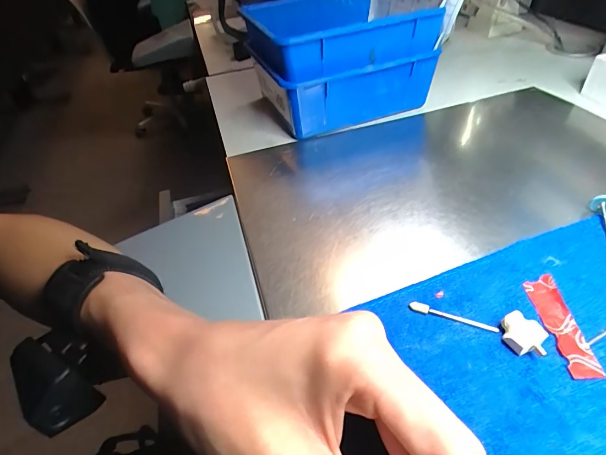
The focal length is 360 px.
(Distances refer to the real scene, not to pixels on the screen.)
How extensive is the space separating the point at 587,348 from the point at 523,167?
0.357 meters

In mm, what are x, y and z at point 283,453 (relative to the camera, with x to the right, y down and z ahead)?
(-7, 77, 122)

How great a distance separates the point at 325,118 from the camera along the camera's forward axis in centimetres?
36.2

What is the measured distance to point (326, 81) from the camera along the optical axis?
330 millimetres

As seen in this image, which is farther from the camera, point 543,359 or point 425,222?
point 425,222

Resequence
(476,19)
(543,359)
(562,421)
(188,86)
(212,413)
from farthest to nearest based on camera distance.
(188,86)
(476,19)
(543,359)
(562,421)
(212,413)

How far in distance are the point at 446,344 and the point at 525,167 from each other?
0.383 meters

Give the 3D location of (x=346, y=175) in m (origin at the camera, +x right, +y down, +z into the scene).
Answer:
(0.039, -0.047, 0.319)

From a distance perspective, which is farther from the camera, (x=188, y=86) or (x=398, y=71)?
(x=188, y=86)

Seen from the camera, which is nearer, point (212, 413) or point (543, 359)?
point (212, 413)

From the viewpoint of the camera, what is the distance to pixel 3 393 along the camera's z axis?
100.9 cm

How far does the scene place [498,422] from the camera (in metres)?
0.167

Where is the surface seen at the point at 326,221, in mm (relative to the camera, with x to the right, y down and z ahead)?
(18, -5, 278)

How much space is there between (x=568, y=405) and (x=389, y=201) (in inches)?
6.53

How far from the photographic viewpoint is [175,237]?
1.110ft

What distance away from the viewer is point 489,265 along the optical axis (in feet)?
0.754

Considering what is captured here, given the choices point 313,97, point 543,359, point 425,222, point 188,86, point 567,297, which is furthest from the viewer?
point 188,86

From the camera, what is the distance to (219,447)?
0.129m

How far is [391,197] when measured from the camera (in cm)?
28.9

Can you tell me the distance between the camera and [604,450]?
0.155 meters

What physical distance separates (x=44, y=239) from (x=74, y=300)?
0.273 ft

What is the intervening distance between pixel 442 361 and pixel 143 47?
107.0 cm

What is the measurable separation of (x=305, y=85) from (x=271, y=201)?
0.112 m
